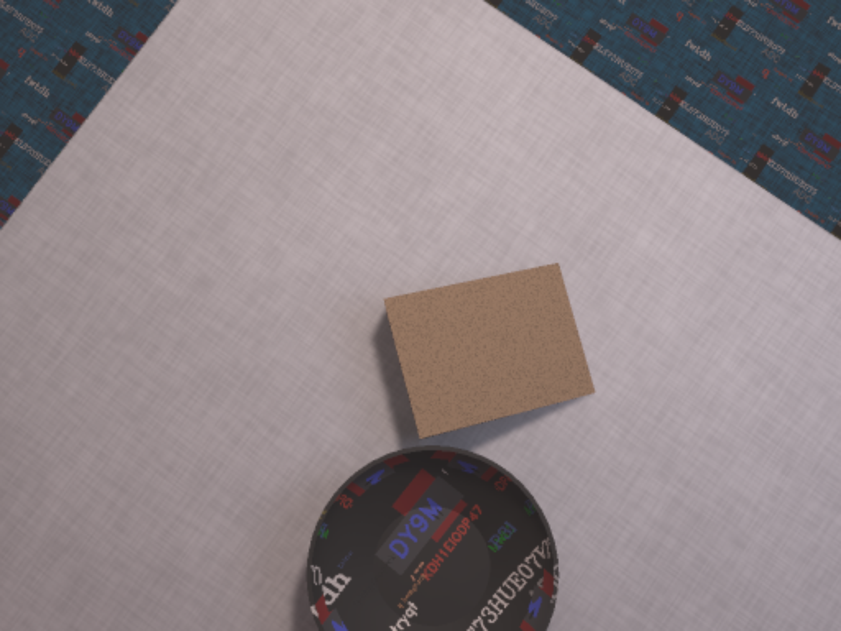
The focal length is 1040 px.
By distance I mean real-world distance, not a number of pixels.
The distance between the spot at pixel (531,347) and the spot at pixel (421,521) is 13.9 cm.
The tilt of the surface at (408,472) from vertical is 44°.
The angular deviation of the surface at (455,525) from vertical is 90°.
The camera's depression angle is 83°.
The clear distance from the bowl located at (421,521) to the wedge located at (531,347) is 0.5 cm.
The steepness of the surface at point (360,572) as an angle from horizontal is 36°.
